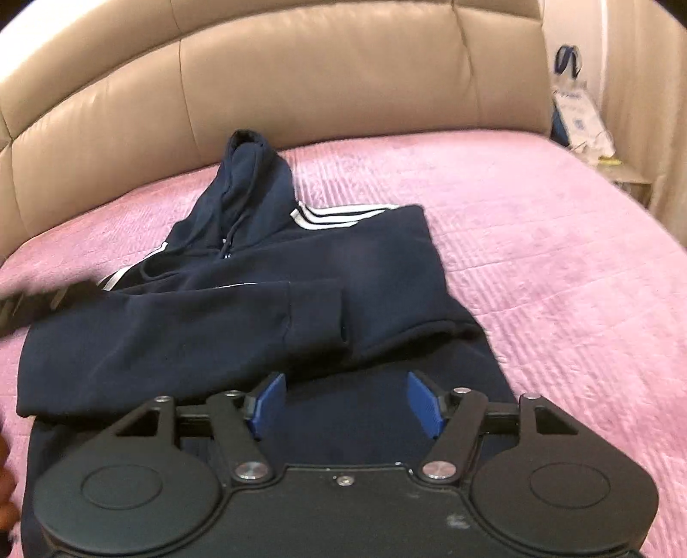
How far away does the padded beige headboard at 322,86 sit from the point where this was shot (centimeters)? about 57.8 cm
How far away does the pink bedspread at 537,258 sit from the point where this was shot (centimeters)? about 32.3 cm
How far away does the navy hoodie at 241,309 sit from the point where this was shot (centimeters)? about 20.8 cm
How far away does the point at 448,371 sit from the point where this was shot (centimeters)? about 20.4 cm
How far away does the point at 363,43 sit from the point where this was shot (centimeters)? about 53.6 cm
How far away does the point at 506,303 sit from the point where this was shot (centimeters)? about 28.1 cm
